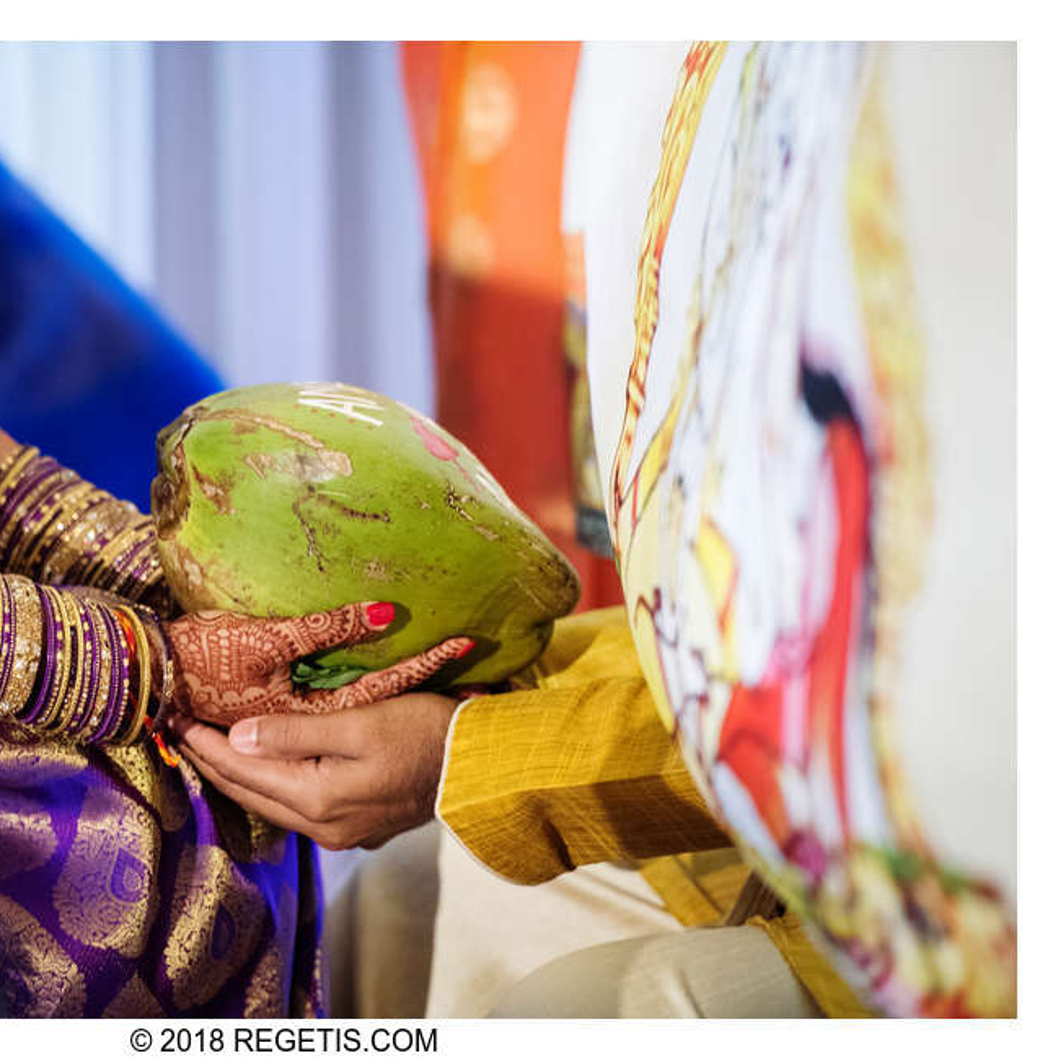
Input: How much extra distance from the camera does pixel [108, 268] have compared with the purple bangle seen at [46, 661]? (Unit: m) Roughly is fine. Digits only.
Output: 0.30
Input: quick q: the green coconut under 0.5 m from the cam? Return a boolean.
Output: false
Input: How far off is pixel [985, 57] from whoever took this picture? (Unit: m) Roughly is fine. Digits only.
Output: 0.90
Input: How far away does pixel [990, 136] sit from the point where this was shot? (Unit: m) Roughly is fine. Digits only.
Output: 0.88
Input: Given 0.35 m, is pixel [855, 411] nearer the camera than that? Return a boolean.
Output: false
